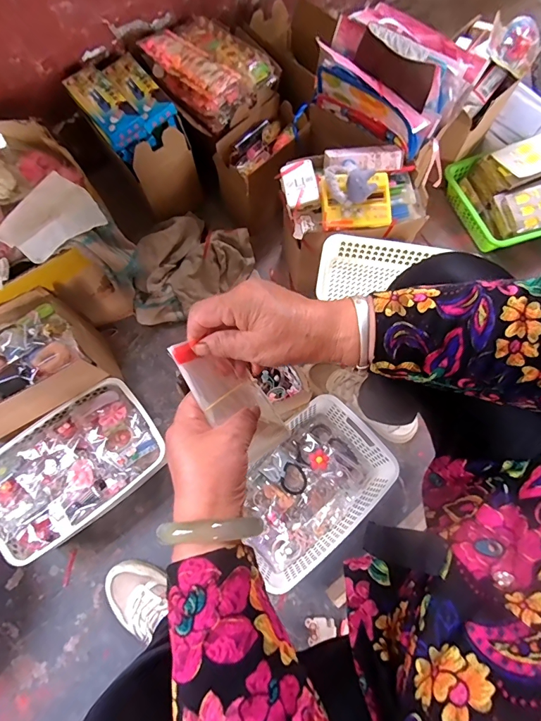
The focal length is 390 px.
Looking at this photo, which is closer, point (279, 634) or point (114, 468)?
point (279, 634)

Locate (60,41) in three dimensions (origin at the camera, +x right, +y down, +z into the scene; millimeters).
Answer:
(-404, -616, 762)

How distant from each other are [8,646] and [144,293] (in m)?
0.672

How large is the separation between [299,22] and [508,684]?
4.040ft

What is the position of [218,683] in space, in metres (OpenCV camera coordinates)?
(-0.030, 0.184, 0.225)

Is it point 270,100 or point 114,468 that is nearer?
point 114,468

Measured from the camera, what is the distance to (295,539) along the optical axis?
2.254 ft

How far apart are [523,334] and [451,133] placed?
786 millimetres

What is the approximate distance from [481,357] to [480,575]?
0.143 m

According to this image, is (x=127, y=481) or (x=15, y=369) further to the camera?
(x=127, y=481)

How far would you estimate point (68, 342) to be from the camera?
0.621 metres

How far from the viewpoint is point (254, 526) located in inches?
10.92

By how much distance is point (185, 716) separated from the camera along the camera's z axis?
0.739 ft

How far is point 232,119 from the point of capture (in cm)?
80.4

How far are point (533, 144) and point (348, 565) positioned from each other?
95.3 centimetres

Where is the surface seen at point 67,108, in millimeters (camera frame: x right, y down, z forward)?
(-443, -548, 860)

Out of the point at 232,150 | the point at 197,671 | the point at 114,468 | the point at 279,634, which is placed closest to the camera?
the point at 197,671

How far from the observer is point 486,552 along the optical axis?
0.241 meters

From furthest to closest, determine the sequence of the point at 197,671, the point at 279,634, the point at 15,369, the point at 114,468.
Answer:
the point at 114,468
the point at 15,369
the point at 279,634
the point at 197,671

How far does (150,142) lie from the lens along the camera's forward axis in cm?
77.3

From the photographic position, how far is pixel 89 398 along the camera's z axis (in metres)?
0.728

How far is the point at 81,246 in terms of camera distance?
62.2cm

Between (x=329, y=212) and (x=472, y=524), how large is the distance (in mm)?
536
